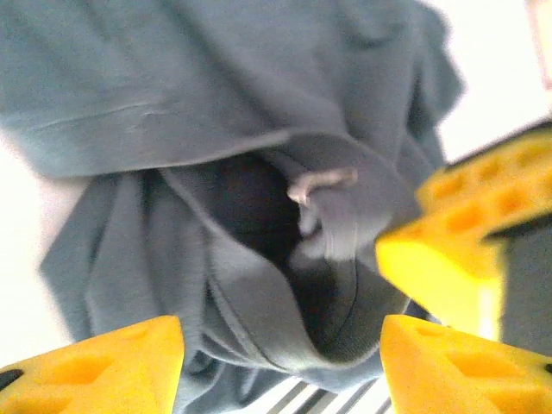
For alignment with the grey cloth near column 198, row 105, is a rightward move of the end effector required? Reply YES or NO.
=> NO.
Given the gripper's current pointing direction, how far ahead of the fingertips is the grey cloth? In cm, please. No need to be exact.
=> The approach-axis offset between the TCP and the grey cloth is 9 centimeters.
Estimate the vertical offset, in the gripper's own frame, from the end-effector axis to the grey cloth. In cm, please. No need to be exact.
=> The gripper's vertical error to the grey cloth, expressed in its own frame, is 5 centimeters up.
